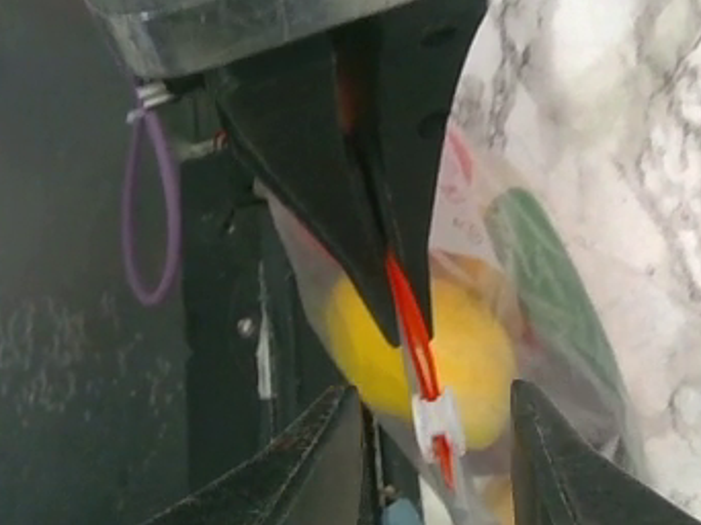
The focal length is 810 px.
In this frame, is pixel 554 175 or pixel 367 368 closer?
pixel 367 368

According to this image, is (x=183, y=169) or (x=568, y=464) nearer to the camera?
(x=568, y=464)

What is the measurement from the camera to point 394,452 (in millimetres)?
474

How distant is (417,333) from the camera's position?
0.211 meters

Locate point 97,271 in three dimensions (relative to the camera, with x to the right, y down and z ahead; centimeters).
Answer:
(-18.0, 0.7, 60.9)

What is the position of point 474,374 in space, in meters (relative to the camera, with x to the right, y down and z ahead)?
(0.049, 0.044, 0.310)

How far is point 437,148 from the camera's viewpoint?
0.612ft

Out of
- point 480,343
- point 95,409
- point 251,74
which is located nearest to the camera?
point 251,74

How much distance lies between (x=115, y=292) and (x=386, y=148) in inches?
17.82

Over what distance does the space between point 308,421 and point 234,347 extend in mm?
421

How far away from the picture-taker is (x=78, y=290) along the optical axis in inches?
24.11

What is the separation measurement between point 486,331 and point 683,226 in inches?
7.11

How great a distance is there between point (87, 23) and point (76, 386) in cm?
29.8

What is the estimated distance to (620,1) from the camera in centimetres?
48.7

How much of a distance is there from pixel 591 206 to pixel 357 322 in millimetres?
208

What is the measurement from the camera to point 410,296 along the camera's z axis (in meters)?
0.212

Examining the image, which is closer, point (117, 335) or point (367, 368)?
point (367, 368)

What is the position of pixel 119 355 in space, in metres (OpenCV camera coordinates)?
(-0.156, 0.065, 0.577)

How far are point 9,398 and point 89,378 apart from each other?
7.3 centimetres

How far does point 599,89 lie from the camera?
0.476 m

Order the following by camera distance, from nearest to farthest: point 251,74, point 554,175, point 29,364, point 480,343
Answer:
point 251,74 < point 480,343 < point 554,175 < point 29,364

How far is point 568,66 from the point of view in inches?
19.30

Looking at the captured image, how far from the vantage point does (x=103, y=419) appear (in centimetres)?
56.8
